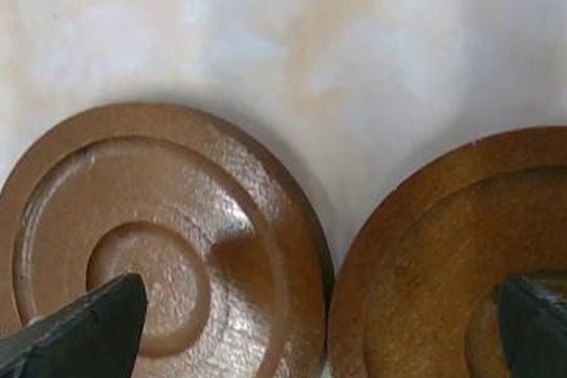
Q: If the end effector travels 0.01 m straight along where it's pointed, does it stop short of the wooden coaster at (161, 191)?
A: yes
Q: I'm aiming for the wooden coaster at (161, 191): left or right from here?
A: left
